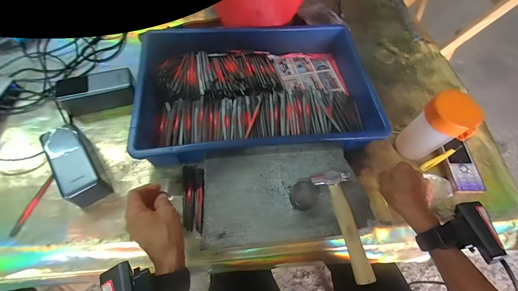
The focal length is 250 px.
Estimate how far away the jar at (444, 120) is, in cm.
41.7
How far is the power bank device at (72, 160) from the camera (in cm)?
40.2
